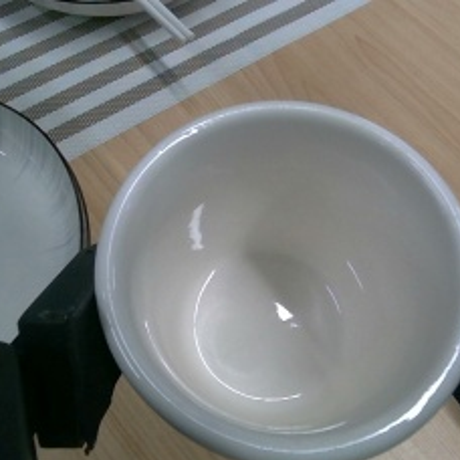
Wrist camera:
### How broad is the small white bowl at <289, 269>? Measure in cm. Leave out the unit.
6.1

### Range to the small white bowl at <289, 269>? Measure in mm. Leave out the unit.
97

